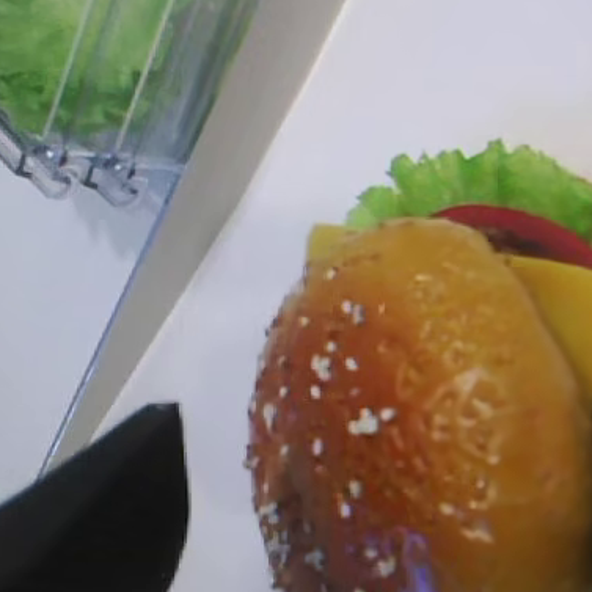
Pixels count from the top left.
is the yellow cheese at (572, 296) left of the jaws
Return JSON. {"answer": false}
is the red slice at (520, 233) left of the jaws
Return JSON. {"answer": false}
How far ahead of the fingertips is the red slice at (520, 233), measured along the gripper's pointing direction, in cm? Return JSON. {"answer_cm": 6.8}
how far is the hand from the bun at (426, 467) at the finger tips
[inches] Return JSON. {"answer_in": 0.8}
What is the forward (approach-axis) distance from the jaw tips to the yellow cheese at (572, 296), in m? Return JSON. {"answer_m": 0.034}
